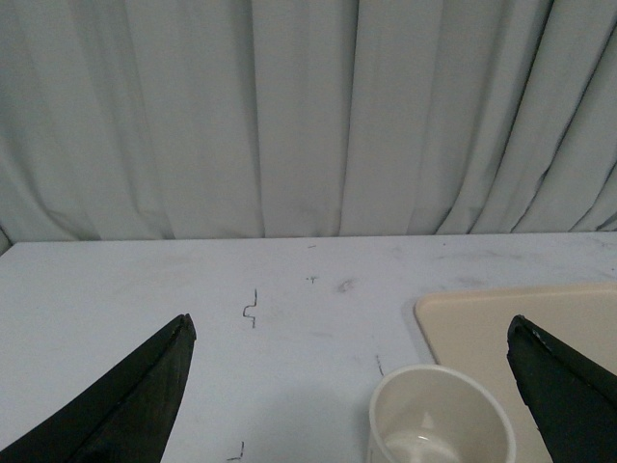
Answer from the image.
| the spot at pixel (514,343) to the spot at pixel (346,59) dist (centimetres) | 43.4 |
| the spot at pixel (346,59) distance from lens (centimetres) | 45.9 |
| the spot at pixel (120,245) depth estimate (centimetres) | 60.6 |
| the spot at pixel (5,262) observed depth (centimetres) | 56.7 |
| the spot at pixel (212,445) z distance from camera (centimetres) | 33.0 |
